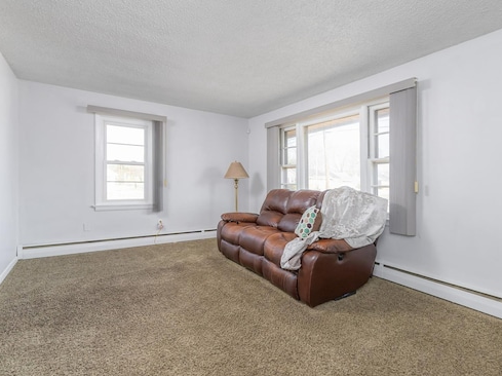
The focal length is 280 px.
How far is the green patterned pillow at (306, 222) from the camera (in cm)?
288.3
